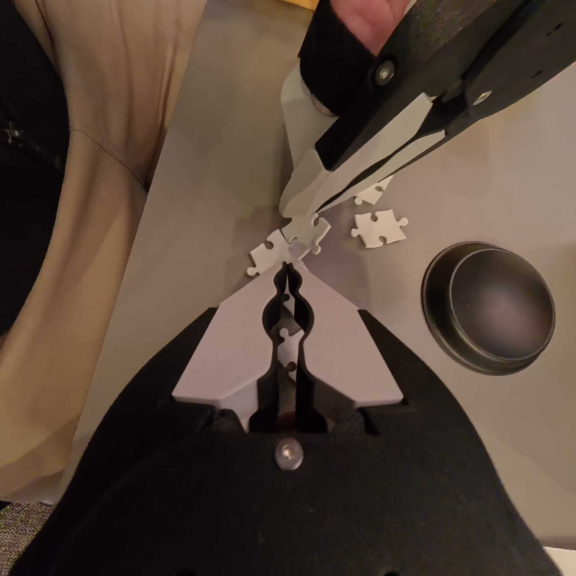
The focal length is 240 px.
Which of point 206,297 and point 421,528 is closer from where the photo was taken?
point 421,528

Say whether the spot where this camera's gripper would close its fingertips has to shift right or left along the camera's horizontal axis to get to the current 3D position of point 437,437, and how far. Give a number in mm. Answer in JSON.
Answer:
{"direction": "right", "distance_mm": 34}

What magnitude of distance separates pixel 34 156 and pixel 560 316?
34.8 centimetres

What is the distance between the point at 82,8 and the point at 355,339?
1.058 ft

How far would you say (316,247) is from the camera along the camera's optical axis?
15.6 centimetres

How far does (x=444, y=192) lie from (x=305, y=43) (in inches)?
5.73

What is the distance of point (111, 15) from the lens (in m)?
0.201

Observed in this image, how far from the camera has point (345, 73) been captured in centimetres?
8.6

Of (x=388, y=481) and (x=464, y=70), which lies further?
(x=464, y=70)

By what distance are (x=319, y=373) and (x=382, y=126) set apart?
8.9cm

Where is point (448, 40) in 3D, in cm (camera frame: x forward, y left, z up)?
(6.3, -4.2, 6.4)

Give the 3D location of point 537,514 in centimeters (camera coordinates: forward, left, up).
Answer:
(14.1, -14.5, -13.2)

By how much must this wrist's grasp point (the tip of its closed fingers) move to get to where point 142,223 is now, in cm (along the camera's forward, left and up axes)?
(0.2, 9.3, 2.6)

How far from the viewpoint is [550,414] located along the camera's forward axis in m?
0.154

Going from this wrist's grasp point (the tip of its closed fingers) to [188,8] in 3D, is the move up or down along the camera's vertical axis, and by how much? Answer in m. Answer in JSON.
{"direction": "up", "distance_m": 0.249}

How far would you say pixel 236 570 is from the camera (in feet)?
0.120

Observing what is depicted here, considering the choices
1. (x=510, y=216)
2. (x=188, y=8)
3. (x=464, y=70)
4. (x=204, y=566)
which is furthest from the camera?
(x=188, y=8)

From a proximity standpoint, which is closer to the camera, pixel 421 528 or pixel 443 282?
pixel 421 528

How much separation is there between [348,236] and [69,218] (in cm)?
18.1

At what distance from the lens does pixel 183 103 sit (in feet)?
0.575

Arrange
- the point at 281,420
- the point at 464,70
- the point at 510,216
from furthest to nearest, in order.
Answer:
the point at 510,216 > the point at 281,420 > the point at 464,70

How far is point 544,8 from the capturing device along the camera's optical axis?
2.37 inches

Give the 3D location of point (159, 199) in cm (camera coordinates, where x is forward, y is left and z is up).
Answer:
(15.9, 8.4, 5.8)

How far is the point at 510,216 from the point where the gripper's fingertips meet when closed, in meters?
0.175

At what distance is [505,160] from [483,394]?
18.1cm

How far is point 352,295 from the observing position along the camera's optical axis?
15.8cm

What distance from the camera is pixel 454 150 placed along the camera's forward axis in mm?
191
